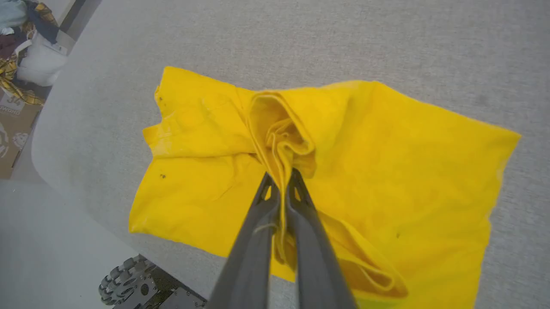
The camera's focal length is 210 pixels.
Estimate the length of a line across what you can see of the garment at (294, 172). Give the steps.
Actual span ≈ 32.9 cm
Edges: (148, 127), (489, 232)
Span in the image = √((489 − 148)² + (232 − 127)²) = 357 px
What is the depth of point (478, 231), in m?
0.144
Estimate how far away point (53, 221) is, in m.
1.035
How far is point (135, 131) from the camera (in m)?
0.289
